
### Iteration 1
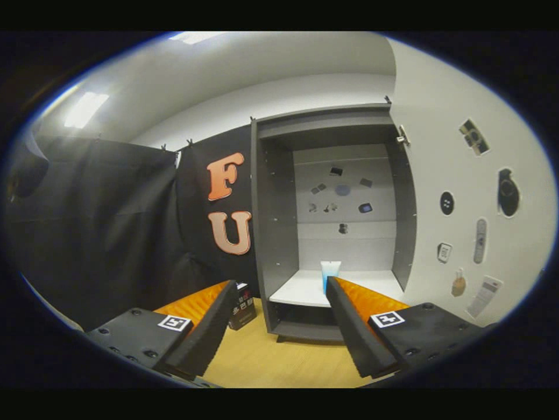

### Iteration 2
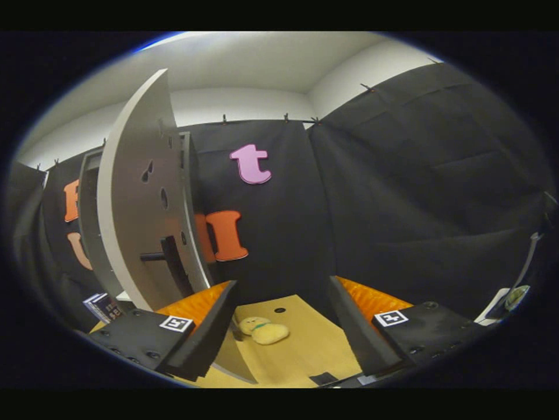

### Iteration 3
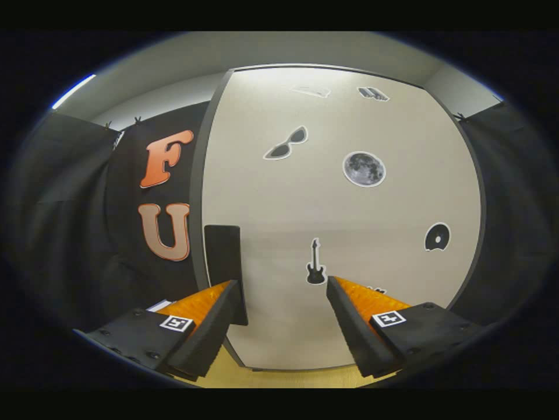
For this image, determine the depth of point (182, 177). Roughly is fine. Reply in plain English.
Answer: Relative to the camera, point (182, 177) sits at a depth of 30 in.
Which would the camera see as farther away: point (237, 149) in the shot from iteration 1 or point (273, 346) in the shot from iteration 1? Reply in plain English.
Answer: Of point (237, 149) in the shot from iteration 1 and point (273, 346) in the shot from iteration 1, the one sitting further away is point (237, 149) in the shot from iteration 1.
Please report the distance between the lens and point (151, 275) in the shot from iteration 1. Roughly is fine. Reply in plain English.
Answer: Point (151, 275) in the shot from iteration 1 is at a depth of 38 in.
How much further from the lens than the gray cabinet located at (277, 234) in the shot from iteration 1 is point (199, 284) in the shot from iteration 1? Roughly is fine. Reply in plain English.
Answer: The offset in depth of point (199, 284) in the shot from iteration 1 relative to the gray cabinet located at (277, 234) in the shot from iteration 1 is 23 in.
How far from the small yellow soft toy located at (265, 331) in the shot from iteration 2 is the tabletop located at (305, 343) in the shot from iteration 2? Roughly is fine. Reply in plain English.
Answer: The 3D distance between the tabletop located at (305, 343) in the shot from iteration 2 and the small yellow soft toy located at (265, 331) in the shot from iteration 2 comes to 7 in.
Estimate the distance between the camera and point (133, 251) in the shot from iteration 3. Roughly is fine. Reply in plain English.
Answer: Looking through the camera, point (133, 251) in the shot from iteration 3 is about 30 in away.
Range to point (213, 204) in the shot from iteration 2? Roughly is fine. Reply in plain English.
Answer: The distance from the camera to point (213, 204) in the shot from iteration 2 comes out to 35 in.
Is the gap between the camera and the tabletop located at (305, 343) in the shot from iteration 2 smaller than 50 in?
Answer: Yes
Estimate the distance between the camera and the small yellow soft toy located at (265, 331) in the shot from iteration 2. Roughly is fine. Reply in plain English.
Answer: The distance from the camera to the small yellow soft toy located at (265, 331) in the shot from iteration 2 comes out to 24 in.
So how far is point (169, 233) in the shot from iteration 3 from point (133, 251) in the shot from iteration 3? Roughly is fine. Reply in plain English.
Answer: From point (169, 233) in the shot from iteration 3 to point (133, 251) in the shot from iteration 3 it is 12 in.
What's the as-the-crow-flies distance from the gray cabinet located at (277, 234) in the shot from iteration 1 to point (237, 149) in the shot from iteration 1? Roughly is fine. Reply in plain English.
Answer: Between the gray cabinet located at (277, 234) in the shot from iteration 1 and point (237, 149) in the shot from iteration 1, the distance is 30 in.
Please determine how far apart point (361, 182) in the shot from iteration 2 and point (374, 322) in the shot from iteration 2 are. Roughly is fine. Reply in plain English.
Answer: Going straight from point (361, 182) in the shot from iteration 2 to point (374, 322) in the shot from iteration 2 covers 35 in.
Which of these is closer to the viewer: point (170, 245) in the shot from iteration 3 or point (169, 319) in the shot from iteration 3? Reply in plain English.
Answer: Of point (170, 245) in the shot from iteration 3 and point (169, 319) in the shot from iteration 3, the lower depth value goes to point (169, 319) in the shot from iteration 3.
